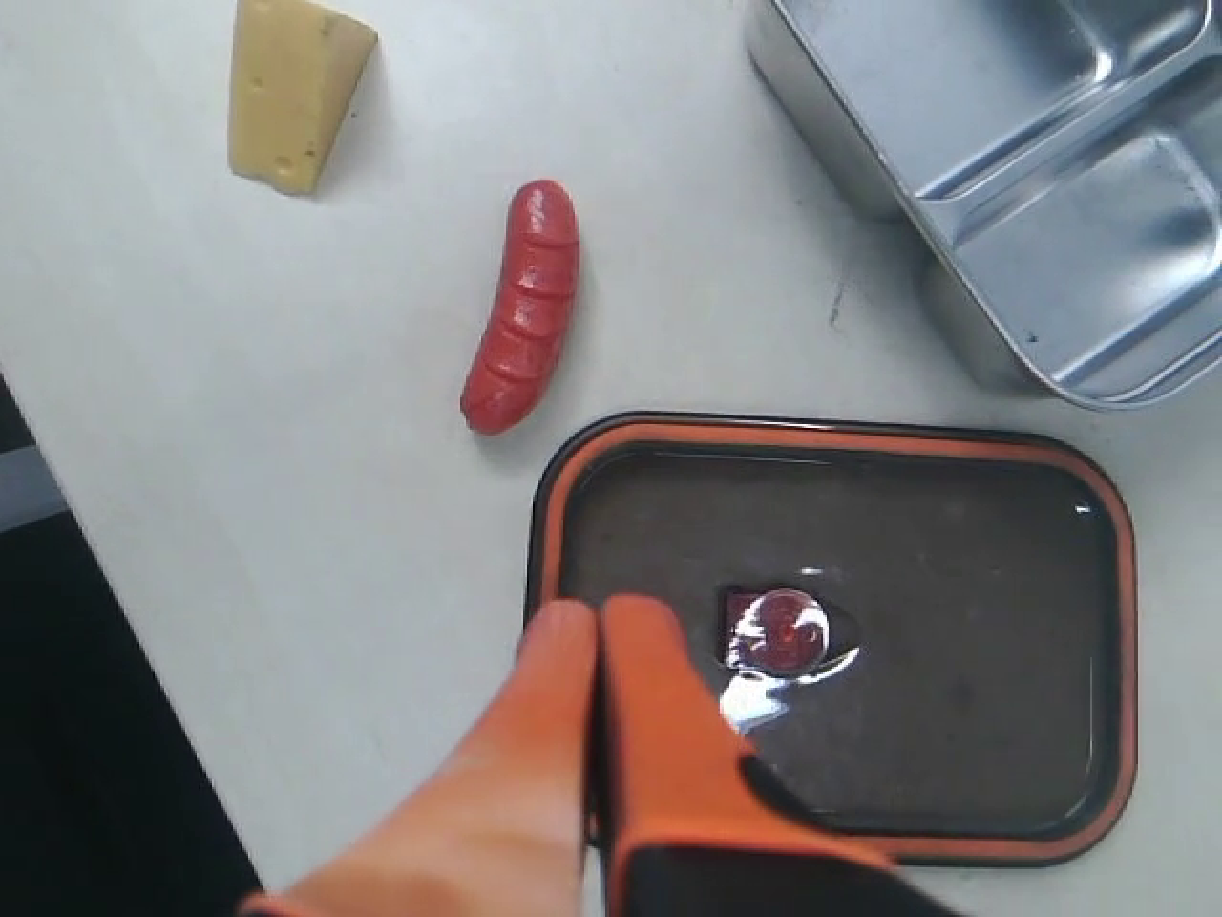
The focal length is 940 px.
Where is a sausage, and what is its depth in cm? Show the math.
Location: (522, 308)
Edge pixels: (497, 432), (560, 184)
Span in pixels = sqrt((560 - 497)^2 + (432 - 184)^2) = 256 px
Actual span: about 9.3 cm
Distance from the camera = focal length * actual span / span in pixels = 940 * 9.3 / 256 = 34.1 cm
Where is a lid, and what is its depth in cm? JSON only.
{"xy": [957, 556], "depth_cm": 35.6}
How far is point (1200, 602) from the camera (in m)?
0.36
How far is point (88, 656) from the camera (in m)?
0.50
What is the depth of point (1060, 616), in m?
0.35
